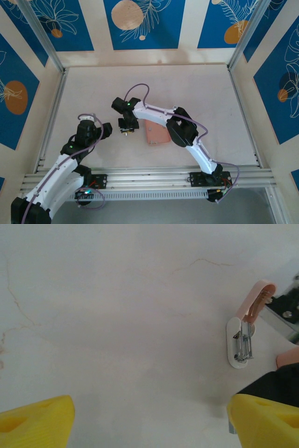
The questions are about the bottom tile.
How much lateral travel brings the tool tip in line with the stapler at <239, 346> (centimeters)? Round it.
right 11
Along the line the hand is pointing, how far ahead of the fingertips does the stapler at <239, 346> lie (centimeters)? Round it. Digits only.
14
